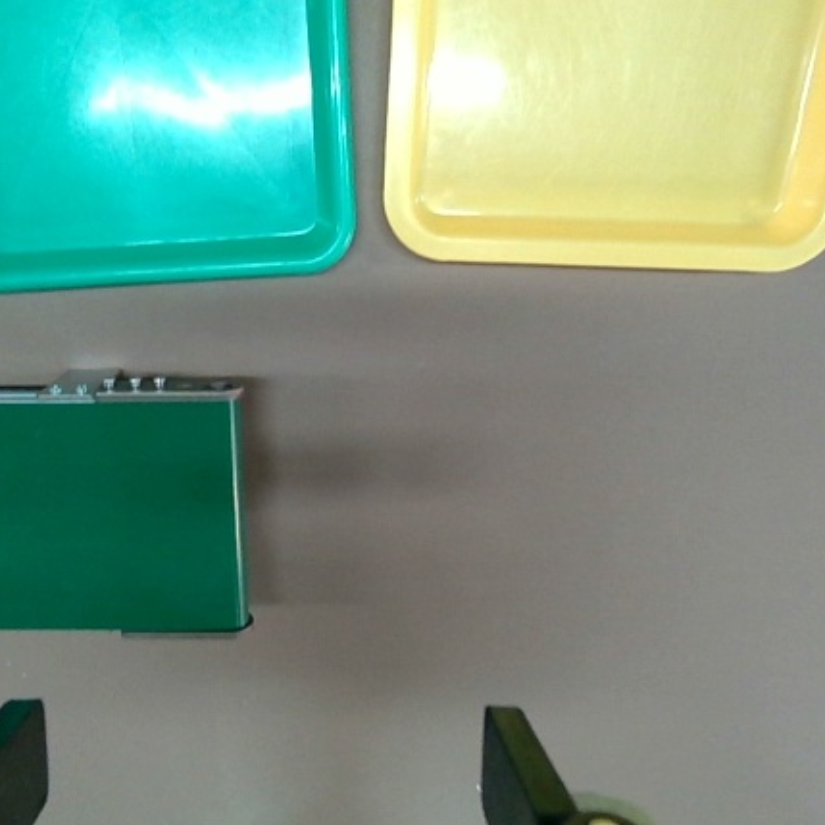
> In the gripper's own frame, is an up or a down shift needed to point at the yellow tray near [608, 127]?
up
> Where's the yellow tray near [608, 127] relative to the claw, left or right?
right
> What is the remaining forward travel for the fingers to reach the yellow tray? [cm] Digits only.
29.0
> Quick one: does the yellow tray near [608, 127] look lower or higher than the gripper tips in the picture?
higher
